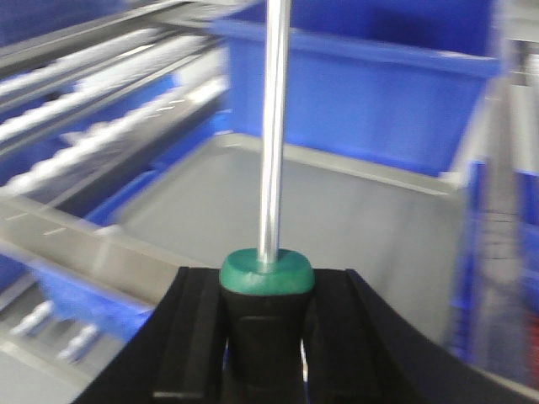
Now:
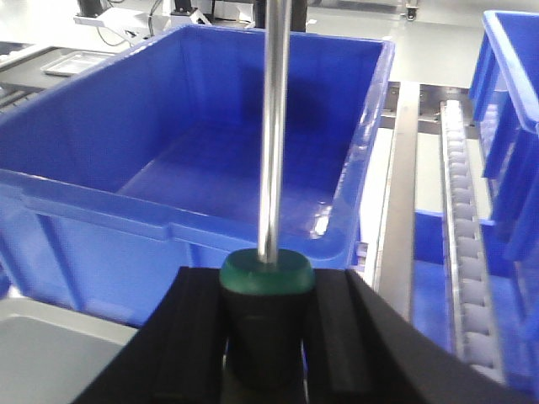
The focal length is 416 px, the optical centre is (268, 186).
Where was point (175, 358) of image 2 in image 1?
on the gripper
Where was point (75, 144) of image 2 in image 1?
hidden
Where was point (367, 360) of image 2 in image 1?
on the gripper
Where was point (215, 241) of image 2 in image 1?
[411, 61]
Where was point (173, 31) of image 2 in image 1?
out of view
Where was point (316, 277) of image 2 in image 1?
on the gripper
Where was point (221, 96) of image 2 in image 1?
[340, 32]
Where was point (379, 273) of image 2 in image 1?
[488, 141]
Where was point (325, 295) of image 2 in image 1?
on the gripper
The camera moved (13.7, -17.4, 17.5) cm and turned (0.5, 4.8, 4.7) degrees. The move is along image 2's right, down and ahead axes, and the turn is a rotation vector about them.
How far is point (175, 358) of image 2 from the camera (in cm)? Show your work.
In image 1: it moves with the camera, so can't triangulate
Depth ≈ 7.9 cm
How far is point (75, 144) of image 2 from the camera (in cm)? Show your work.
In image 1: hidden, so can't triangulate
Depth ≈ 49.2 cm
